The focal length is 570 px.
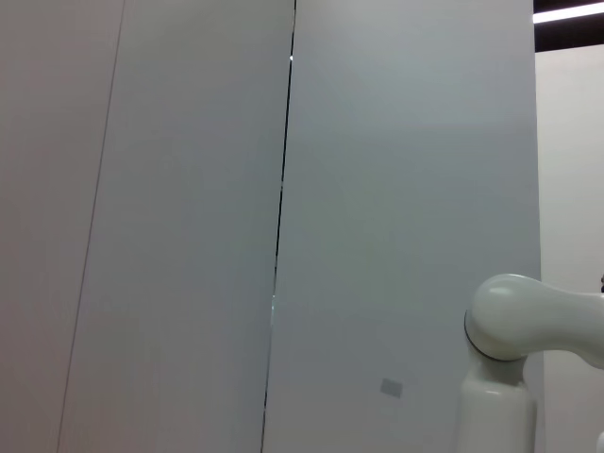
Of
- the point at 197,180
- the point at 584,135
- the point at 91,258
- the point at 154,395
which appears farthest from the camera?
the point at 584,135

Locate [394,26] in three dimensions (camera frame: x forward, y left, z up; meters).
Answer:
(0.954, -0.163, 0.333)

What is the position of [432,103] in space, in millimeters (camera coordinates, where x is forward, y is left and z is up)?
(899, -214, 196)

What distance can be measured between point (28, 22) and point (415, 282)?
0.590 meters

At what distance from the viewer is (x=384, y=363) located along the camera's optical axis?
83.6 centimetres

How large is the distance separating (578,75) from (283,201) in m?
1.800

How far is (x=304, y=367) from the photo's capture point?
880 millimetres

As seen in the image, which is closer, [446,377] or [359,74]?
[446,377]

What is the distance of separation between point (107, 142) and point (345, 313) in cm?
44.1

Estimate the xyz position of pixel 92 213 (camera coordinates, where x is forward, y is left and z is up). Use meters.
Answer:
(0.588, 0.206, 0.015)

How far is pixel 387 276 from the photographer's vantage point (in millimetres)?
863

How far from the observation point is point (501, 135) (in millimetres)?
848

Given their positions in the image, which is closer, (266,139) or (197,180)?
(197,180)

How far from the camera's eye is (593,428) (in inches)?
82.89

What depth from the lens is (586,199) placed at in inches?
86.75

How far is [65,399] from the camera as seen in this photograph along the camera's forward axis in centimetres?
55.0

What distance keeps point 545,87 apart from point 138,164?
2071 millimetres

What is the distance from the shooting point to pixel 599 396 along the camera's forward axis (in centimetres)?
213.1

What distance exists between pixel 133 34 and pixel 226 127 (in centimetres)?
20.1

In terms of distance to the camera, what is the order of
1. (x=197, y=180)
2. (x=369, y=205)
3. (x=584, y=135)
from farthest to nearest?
1. (x=584, y=135)
2. (x=369, y=205)
3. (x=197, y=180)

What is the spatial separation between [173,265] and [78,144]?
0.628 feet

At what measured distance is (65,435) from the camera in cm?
54.8

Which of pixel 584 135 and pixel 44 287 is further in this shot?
pixel 584 135
